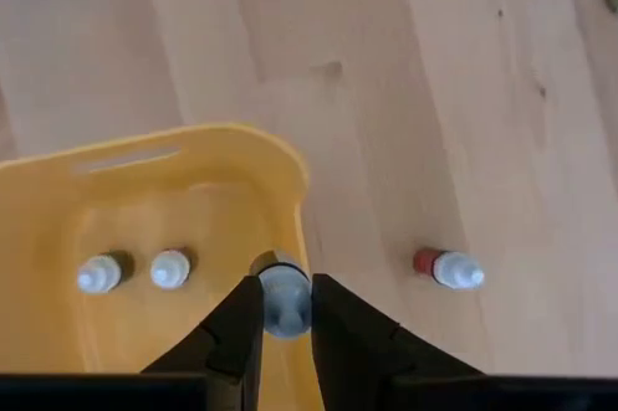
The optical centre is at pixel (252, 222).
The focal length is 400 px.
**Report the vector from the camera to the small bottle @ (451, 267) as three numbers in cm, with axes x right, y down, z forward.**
(10.0, 2.2, 20.0)

